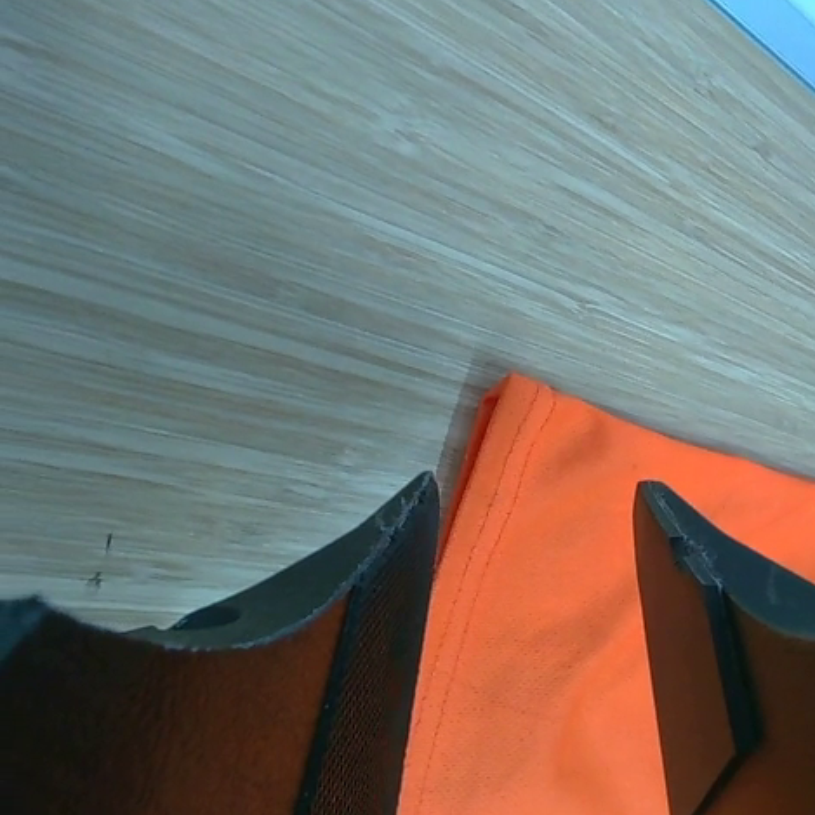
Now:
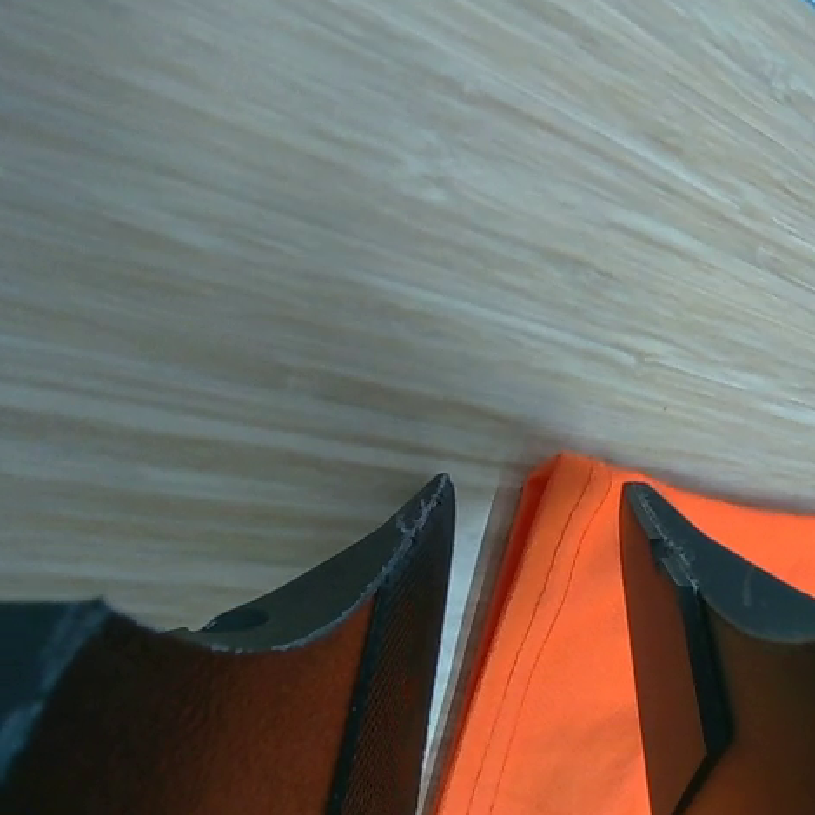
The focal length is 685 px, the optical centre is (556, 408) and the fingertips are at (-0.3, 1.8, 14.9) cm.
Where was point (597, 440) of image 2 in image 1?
[544, 370]
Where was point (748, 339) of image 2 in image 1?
[677, 297]
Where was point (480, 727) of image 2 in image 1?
[436, 618]
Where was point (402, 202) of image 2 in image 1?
[378, 151]
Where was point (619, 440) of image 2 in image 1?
[563, 374]
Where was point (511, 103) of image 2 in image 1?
[472, 77]
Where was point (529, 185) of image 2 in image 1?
[486, 146]
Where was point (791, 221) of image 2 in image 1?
[715, 198]
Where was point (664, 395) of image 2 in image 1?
[603, 338]
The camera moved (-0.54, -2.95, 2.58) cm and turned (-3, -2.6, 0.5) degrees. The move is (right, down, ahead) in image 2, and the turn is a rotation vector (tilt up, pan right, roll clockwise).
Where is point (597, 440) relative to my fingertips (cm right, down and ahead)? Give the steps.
Same point in image 1: (544, 370)
Lens distortion: small
Corrected for the turn = (544, 370) rotated by (3, 2.6, -0.5) degrees = (575, 334)
Shift in y = 334 - 440 = -106 px
Pixels from centre = 334 - 408 = -74 px
Depth = (focal length · move down - pixels from centre · move ahead) / shift = (685 · (-2.95) - (-74) · 2.58) / (-106) = (-2020.75 - (-190.92)) / (-106) = -1829.83 / (-106) = 17.3 cm
Right of the camera = (x - centre x) · depth / focal length = (597 - 556) · 17.3 / 685 = 1.0 cm
Down from the camera = (y - centre y) · depth / focal length = (440 - 408) · 17.3 / 685 = 0.8 cm
Offset = (right, down, depth) - fingertips = (1.0, 0.8, 17.3) - (-0.3, 1.8, 14.9) = (1.3, -1.0, 2.4) cm
Is that point where the fingertips would close? no
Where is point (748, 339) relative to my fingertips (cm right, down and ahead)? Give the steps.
Same point in image 1: (677, 297)
Lens distortion: small
Corrected for the turn = (677, 297) rotated by (3, 2.6, -0.5) degrees = (710, 257)
Shift in y = 257 - 339 = -82 px
Pixels from centre = 257 - 408 = -151 px
Depth = (focal length · move down - pixels from centre · move ahead) / shift = (685 · (-2.95) - (-151) · 2.58) / (-82) = (-2020.75 - (-389.58)) / (-82) = -1631.17 / (-82) = 19.9 cm
Right of the camera = (x - centre x) · depth / focal length = (748 - 556) · 19.9 / 685 = 5.6 cm
Down from the camera = (y - centre y) · depth / focal length = (339 - 408) · 19.9 / 685 = -2.0 cm
Offset = (right, down, depth) - fingertips = (5.6, -2.0, 19.9) - (-0.3, 1.8, 14.9) = (5.9, -3.8, 5.0) cm
Is that point where the fingertips would close? no
